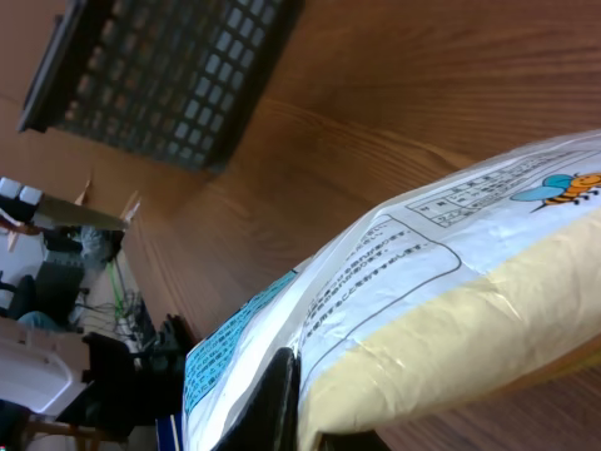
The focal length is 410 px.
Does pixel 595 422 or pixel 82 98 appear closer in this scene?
pixel 595 422

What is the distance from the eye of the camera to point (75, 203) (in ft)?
2.899

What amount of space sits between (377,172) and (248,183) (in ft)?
0.792

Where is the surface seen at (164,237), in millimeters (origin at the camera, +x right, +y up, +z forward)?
(-258, -23, 772)

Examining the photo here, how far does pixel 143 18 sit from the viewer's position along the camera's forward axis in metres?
0.513

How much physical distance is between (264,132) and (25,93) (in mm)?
495

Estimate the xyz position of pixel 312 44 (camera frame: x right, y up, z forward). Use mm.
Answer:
(18, 267, 596)

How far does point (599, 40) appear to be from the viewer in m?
0.298

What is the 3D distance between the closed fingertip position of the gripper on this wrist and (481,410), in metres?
0.240

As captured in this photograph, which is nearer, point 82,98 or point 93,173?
point 82,98

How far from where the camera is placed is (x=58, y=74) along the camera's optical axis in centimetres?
47.3

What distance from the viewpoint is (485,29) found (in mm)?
376

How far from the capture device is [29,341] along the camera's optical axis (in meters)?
0.373

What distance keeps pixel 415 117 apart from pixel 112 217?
30.72 inches

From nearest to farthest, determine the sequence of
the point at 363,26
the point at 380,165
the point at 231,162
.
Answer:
the point at 380,165
the point at 363,26
the point at 231,162

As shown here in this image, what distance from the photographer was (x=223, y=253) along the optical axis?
594mm

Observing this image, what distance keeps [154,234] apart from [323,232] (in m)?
0.482

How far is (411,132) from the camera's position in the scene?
40.4 cm

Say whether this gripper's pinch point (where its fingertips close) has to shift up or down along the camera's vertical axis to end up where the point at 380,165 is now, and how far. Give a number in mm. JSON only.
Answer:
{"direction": "up", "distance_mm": 96}

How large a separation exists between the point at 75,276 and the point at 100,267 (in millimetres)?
400

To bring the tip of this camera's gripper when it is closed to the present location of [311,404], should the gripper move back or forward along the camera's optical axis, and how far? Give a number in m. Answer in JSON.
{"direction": "back", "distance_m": 0.025}

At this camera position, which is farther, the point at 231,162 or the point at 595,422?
the point at 231,162

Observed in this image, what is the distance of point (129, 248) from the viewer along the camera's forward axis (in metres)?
0.893

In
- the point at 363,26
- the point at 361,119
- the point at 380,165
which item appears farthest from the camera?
the point at 363,26

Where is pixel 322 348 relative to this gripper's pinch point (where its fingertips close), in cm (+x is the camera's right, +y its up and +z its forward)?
(0.4, 0.8, -0.9)

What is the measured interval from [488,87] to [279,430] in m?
0.372

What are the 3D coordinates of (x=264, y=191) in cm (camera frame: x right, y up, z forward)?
(-4.9, 4.8, 56.6)
